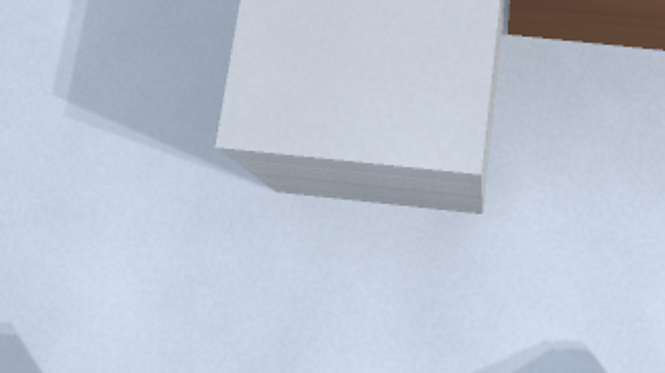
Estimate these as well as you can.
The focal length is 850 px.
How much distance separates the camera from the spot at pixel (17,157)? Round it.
Approx. 17 centimeters

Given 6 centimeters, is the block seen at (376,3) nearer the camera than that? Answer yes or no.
No

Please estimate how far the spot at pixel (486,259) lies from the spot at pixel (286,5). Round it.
Approx. 6 centimeters

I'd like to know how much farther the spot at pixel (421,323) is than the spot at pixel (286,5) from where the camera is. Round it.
Approx. 2 centimeters

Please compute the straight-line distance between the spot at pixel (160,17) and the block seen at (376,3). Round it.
Approx. 6 centimeters

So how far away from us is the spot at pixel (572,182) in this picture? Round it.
Approx. 15 centimeters

